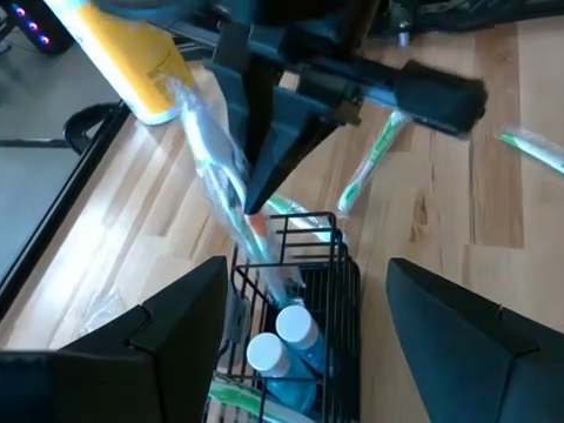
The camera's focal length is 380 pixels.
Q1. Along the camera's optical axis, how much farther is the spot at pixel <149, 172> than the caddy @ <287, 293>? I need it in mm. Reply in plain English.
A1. Roughly 218 millimeters farther from the camera.

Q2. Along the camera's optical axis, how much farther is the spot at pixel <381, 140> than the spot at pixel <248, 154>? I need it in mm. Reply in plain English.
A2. Roughly 208 millimeters farther from the camera.

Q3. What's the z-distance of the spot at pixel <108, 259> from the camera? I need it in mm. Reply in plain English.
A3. The spot at pixel <108, 259> sits about 447 millimeters away.

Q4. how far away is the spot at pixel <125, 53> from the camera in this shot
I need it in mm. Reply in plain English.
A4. Maybe 471 millimeters.

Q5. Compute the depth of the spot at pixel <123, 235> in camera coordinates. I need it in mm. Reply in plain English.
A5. Roughly 462 millimeters.

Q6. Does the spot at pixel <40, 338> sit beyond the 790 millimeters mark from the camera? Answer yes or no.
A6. no

